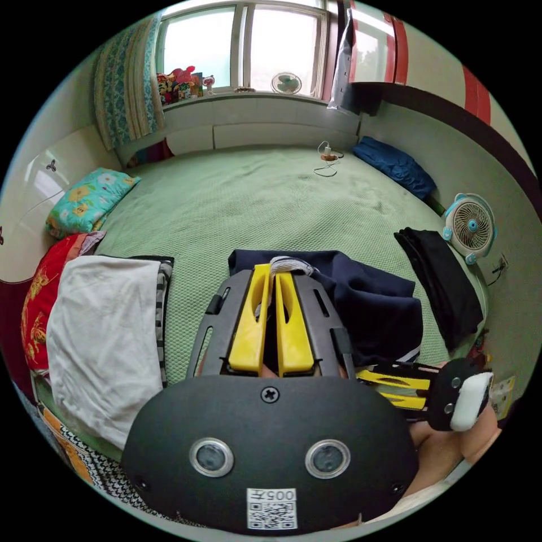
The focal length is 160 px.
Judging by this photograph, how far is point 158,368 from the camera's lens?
7.65 inches

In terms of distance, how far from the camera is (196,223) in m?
0.428

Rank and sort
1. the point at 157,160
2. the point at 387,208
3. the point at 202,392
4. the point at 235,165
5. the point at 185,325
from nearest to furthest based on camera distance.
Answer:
the point at 202,392, the point at 185,325, the point at 387,208, the point at 235,165, the point at 157,160

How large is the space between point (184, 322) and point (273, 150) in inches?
48.33

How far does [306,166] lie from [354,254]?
2.274 ft

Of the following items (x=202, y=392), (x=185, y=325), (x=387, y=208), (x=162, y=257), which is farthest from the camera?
(x=387, y=208)

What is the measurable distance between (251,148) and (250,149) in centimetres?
3.8

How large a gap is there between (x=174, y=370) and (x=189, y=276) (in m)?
0.198

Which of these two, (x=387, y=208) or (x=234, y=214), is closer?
(x=234, y=214)

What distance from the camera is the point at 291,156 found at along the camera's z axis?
88.8 cm

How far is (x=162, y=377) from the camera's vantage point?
19.6cm

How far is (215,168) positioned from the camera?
72.1 centimetres

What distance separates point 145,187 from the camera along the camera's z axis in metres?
0.637

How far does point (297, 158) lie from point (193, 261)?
37.04 inches

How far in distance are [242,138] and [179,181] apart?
30.68 inches

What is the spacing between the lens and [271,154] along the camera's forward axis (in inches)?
35.10

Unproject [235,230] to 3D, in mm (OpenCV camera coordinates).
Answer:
(-103, -123, 417)

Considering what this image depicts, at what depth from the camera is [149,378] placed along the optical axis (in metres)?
0.175

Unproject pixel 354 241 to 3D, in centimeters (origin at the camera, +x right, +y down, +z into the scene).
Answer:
(23.2, -9.6, 41.3)

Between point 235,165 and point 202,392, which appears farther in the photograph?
point 235,165

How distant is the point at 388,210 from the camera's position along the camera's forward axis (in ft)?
1.778

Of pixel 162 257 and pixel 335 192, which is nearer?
pixel 162 257

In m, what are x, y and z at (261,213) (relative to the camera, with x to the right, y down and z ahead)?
(-0.036, -0.188, 0.467)
